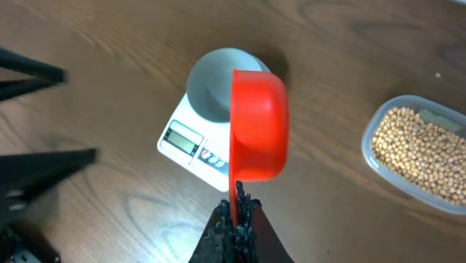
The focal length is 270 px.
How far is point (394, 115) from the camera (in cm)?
37.9
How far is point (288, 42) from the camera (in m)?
0.493
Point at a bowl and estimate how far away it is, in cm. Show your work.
Position in the image: (440, 115)
Opposite edges: (415, 197), (458, 112)
Span in pixels = √((458 - 415)² + (197 - 112)²) = 95 px
Actual span ≈ 12.3 cm
Distance = focal length · actual span / span in pixels = 270 · 12.3 / 95 = 35.0 cm
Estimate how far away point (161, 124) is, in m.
0.510
